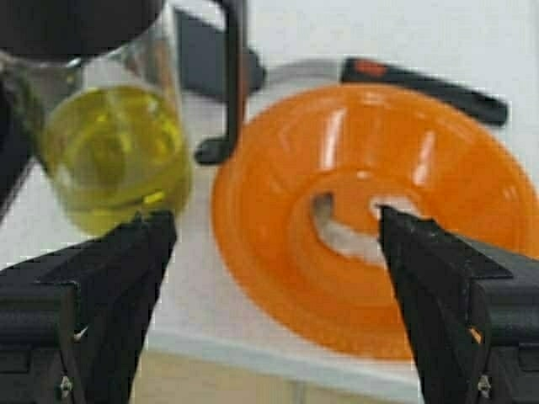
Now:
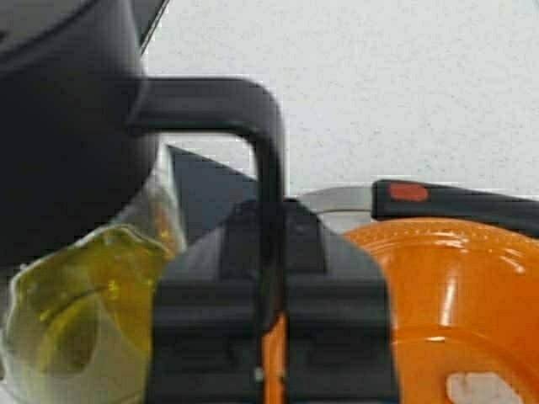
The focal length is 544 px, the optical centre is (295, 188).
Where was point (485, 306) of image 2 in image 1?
[408, 156]
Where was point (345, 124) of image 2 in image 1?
[333, 21]
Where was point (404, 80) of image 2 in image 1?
out of view
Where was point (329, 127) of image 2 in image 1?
[320, 21]
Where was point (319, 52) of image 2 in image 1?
out of view
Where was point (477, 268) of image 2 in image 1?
[406, 128]
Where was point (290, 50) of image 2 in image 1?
out of view
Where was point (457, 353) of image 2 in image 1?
[382, 186]
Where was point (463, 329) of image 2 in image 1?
[390, 171]
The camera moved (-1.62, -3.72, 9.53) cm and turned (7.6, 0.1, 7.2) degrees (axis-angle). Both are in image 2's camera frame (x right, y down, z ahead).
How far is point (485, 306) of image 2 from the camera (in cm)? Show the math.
Match in image 1: (408, 156)
Lens distortion: small
With the camera's turn undone = (408, 156) rotated by (-7.6, -0.1, -7.2) degrees = (407, 214)
Parallax in y = 214 - 306 = -92 px
Pixels from centre = 214 - 188 = 26 px
Depth = (focal length × move down - pixels from centre × move ahead) / parallax = (544 × (-3.72) - 26 × 9.53) / (-92) = (-2023.68 - 247.78) / (-92) = -2271.46 / (-92) = 24.7 cm
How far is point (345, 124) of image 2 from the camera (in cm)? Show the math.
Match in image 1: (333, 21)
Lens distortion: small
With the camera's turn undone = (333, 21) rotated by (-7.6, -0.1, -7.2) degrees = (315, 94)
Parallax in x = 315 - 345 = -30 px
Pixels from centre = 315 - 295 = 20 px
Depth = (focal length × move right - pixels from centre × move ahead) / parallax = (544 × (-1.62) - 20 × 9.53) / (-30) = (-881.28 - 190.6) / (-30) = -1071.88 / (-30) = 35.7 cm
